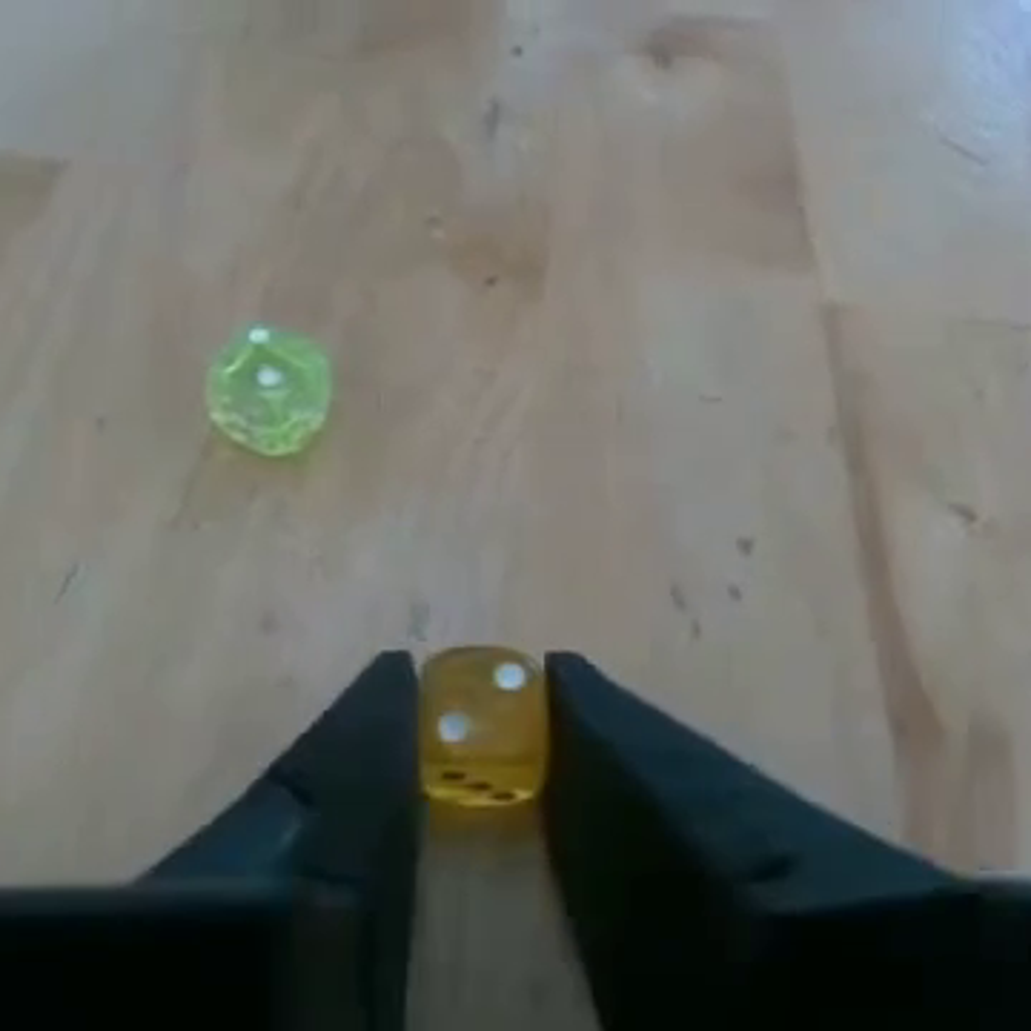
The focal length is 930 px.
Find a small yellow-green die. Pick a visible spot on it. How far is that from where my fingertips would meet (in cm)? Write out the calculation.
Where the fingertips would meet: at (476, 687), depth: about 11.0 cm
Small yellow-green die: at (270, 393), depth: about 11.2 cm
Forward = object depth - fingertip depth = 11.2 - 11.0 = 0.2 cm
Right of the fingertips: about -2.5 cm
Down from the fingertips: about -3.5 cm
Distance = sqrt(forward^2 + right^2 + down^2) = sqrt(0.2^2 + (-2.5)^2 + (-3.5)^2) = 4.3 cm
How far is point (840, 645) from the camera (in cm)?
9.7
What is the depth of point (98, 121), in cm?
14.0
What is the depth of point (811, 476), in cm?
10.8
